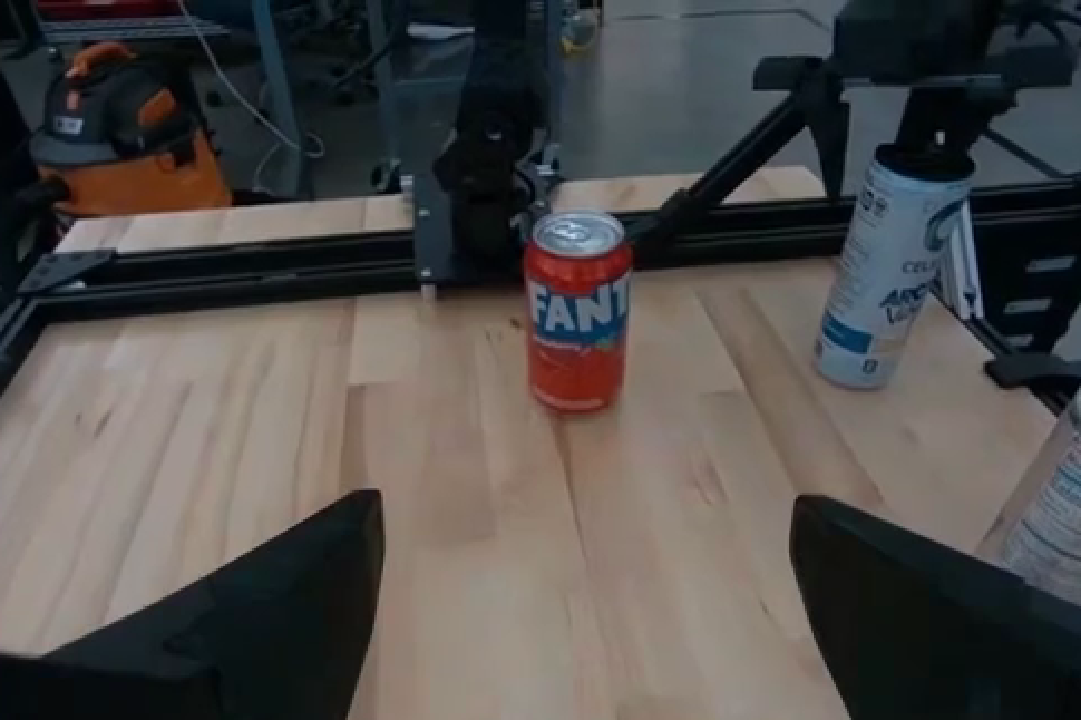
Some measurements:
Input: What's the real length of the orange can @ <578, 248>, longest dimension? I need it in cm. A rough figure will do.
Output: 13 centimeters
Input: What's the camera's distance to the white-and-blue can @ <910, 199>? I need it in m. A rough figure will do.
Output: 0.41 meters
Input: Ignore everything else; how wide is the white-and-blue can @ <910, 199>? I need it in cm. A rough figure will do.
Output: 6 centimeters
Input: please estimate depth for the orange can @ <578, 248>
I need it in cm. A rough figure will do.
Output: 41 centimeters
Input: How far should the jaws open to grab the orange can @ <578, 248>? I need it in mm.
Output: 58 millimeters
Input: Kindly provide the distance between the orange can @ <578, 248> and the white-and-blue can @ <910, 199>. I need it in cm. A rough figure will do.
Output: 19 centimeters
